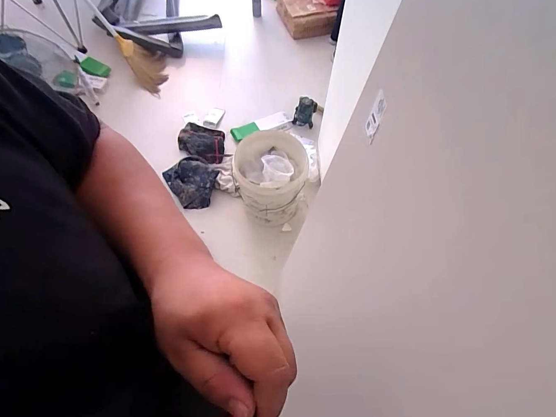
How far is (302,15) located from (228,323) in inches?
93.98

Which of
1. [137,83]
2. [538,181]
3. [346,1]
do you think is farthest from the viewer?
[137,83]

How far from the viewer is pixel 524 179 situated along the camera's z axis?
1.963 ft

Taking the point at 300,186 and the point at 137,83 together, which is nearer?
the point at 300,186

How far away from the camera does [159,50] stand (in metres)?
2.12

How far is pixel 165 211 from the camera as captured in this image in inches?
12.62

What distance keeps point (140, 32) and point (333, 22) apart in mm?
1265

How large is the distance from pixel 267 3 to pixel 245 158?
4.964 ft

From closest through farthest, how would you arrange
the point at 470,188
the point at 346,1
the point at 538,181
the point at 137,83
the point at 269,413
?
the point at 269,413
the point at 538,181
the point at 470,188
the point at 346,1
the point at 137,83

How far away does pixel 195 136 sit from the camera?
177.7 cm

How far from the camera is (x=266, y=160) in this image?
135.1 centimetres

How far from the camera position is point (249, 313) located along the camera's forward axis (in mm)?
217

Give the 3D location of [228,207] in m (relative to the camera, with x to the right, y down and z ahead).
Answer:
(-0.239, -0.006, 1.618)

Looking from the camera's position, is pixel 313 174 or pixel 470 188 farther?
pixel 313 174

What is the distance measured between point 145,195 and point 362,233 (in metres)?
0.54

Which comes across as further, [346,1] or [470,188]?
[346,1]

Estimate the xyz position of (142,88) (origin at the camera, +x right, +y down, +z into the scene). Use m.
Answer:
(-0.847, -0.748, 2.086)

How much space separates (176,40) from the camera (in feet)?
7.00

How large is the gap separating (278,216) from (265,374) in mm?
1315

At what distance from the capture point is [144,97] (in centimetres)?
209.5

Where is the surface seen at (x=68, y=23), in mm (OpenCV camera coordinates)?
(-1402, -1243, 2238)

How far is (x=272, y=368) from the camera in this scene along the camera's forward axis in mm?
200

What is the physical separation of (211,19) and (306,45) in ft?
2.13
